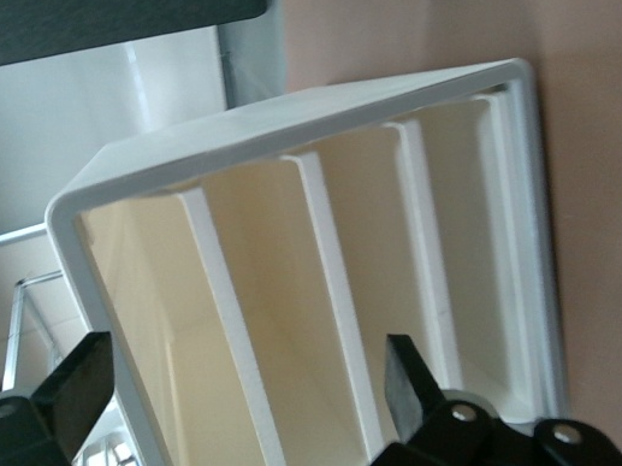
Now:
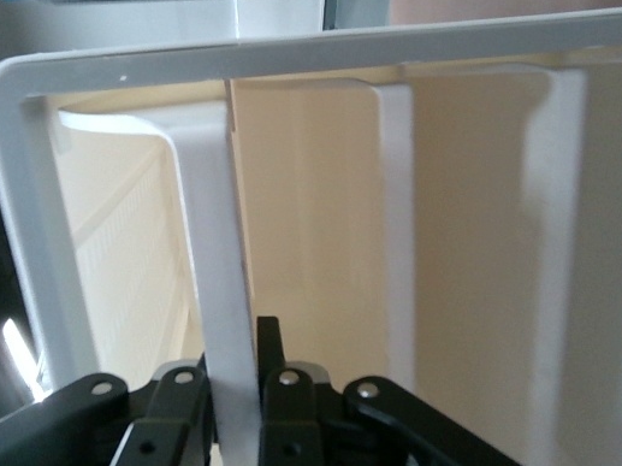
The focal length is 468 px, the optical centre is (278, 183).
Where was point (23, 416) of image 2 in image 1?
on the gripper
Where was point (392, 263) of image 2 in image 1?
[329, 265]
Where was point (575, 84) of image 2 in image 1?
[414, 130]
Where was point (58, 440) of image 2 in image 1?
on the gripper
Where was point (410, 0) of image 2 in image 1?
[298, 46]
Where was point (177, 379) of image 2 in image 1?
on the gripper
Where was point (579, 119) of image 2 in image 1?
[420, 151]
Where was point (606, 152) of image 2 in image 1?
[449, 159]
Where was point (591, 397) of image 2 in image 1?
[481, 324]
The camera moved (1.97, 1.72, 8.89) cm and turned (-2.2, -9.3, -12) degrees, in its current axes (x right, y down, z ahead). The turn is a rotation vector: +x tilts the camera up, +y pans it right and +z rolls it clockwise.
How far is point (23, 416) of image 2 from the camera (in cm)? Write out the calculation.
Match in image 1: it moves with the camera, so can't triangulate
Depth by eye ~ 10.1 cm
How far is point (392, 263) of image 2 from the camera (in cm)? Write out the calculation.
Match in image 1: (329, 265)
Lens distortion: small
Corrected for the turn = (329, 265) rotated by (2.2, 9.3, 12) degrees = (390, 266)
Parallax in y = 266 - 263 = 3 px, too small to triangulate
Depth by eye ~ 18.2 cm
